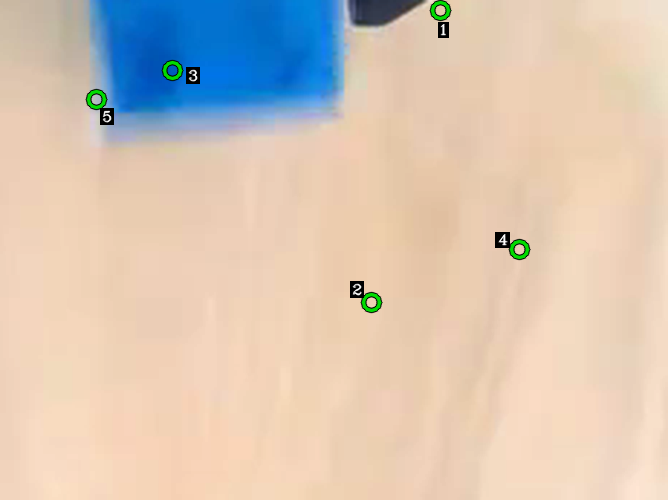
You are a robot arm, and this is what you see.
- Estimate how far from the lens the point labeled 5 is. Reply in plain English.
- The depth of the point labeled 5 is 5.5 inches.
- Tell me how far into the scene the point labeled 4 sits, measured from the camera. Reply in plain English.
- Looking through the camera, the point labeled 4 is about 6.1 inches away.
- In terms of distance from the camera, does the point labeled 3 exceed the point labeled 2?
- no
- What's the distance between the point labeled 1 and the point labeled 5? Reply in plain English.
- The segment joining the point labeled 1 and the point labeled 5 has a length of 2.1 inches.
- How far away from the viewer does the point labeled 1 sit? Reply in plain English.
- The z-distance from the camera to the point labeled 1 is 5.5 inches.
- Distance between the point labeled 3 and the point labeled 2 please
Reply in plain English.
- In the real scene, the point labeled 3 and the point labeled 2 are separated by 2.2 inches, point to point.
